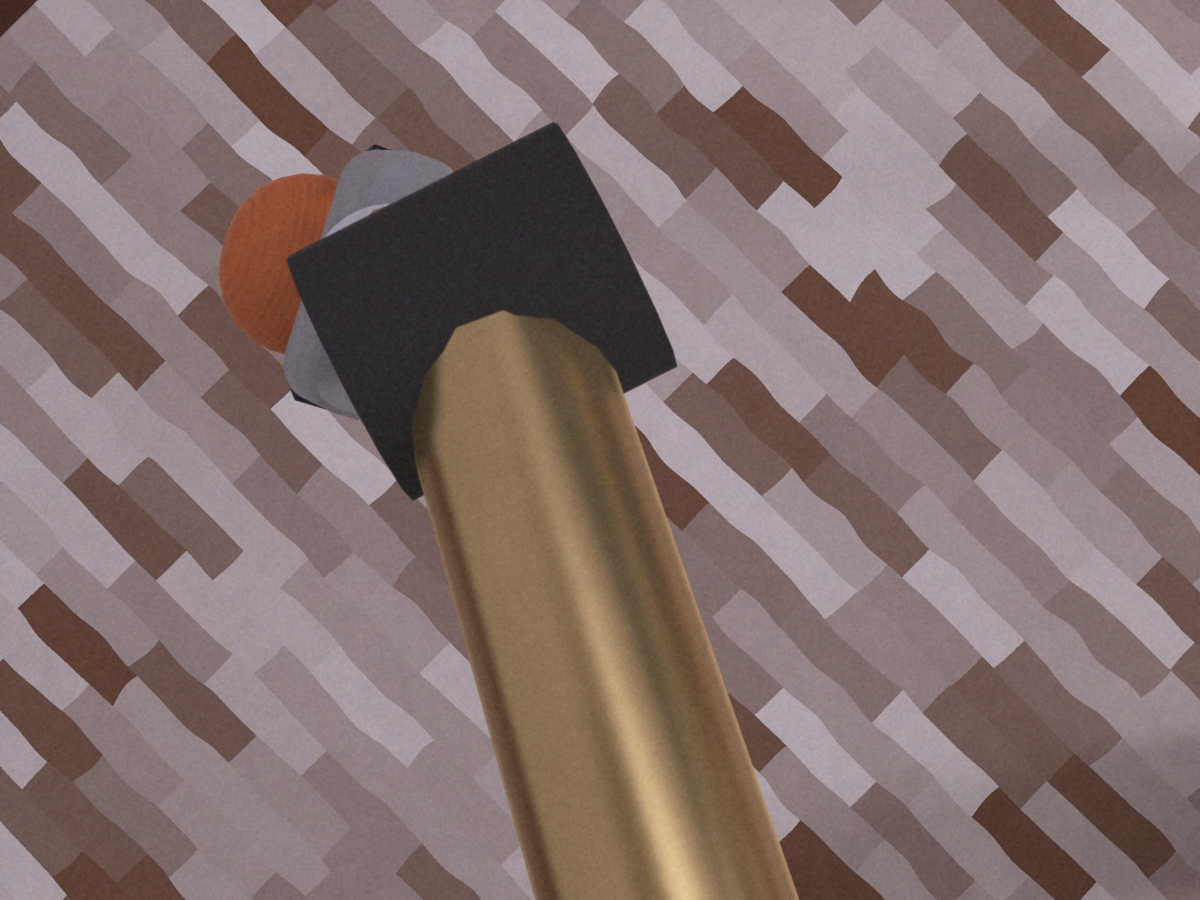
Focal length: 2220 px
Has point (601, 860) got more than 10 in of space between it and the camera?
yes
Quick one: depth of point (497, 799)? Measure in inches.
The z-distance from the camera to point (497, 799) is 41.9 in.
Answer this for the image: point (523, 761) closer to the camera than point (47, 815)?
yes
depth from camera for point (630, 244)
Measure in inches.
In this image, the depth of point (630, 244) is roughly 42.3 in.
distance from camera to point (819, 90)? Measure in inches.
Point (819, 90) has a depth from the camera of 42.3 in.
